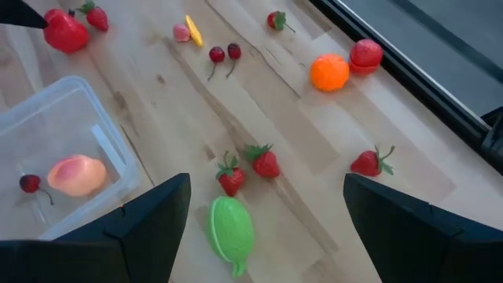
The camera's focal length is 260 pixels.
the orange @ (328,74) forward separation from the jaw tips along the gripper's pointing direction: 9.9 inches
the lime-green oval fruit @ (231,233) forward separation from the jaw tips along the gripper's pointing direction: 4.7 inches
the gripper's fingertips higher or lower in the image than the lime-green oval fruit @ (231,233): Higher
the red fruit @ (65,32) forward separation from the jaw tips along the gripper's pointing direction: 12.5 inches
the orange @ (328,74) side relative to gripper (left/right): Right
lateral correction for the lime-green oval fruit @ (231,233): Left
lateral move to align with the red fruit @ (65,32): 11.4 inches to the left
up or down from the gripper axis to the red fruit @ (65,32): Up
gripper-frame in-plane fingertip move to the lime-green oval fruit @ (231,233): 1.2 inches to the left, 5.0 inches down
